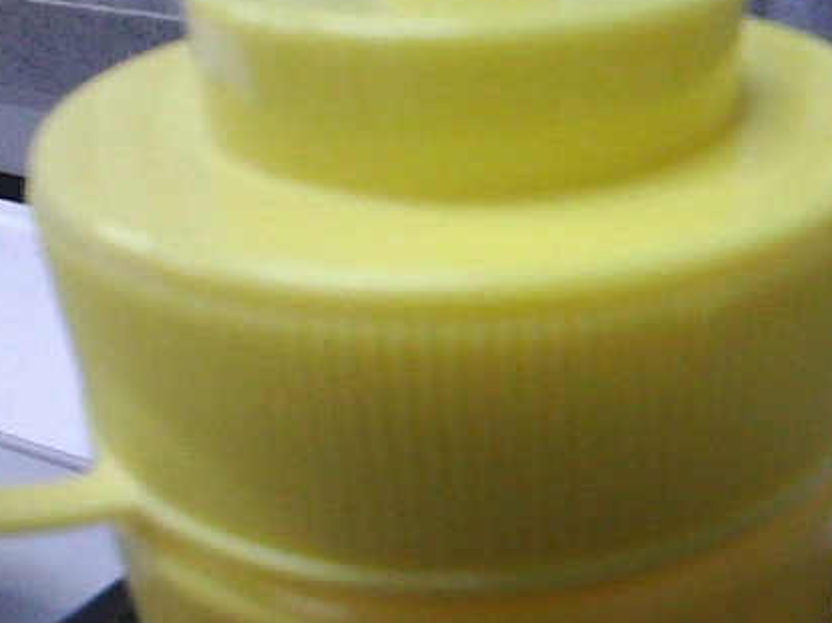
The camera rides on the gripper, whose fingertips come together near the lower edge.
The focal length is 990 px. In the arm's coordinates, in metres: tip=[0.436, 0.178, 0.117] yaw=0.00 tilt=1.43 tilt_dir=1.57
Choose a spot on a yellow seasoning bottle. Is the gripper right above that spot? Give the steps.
Yellow seasoning bottle: pixel (473, 262)
Where the gripper would land: (551, 619)
Gap right in the picture ≈ -0.004 m
Gap up in the picture ≈ -0.036 m (as if seen from straight overhead; perspective puts the point's pixel above the landing spot)
Picture right, in the arm's axes = (cos(yaw), sin(yaw)) = (cos(0.00), sin(0.00)) = (1.000, 0.000)
Picture up, in the arm's axes = (-sin(yaw), cos(yaw)) = (0.000, 1.000)
Move = gap right · picture right + gap up · picture up = -0.004 · (1.000, 0.000) + (-0.036) · (0.000, 1.000) = (-0.004, -0.036) m
Goal = tip + move = (0.436, 0.178) + (-0.004, -0.036) = (0.432, 0.142) m
Distance to move = √((-0.004)² + (-0.036)²) = 0.036 m
Lined up (within 0.02 m)? 0.036 ≥ 0.02, so no
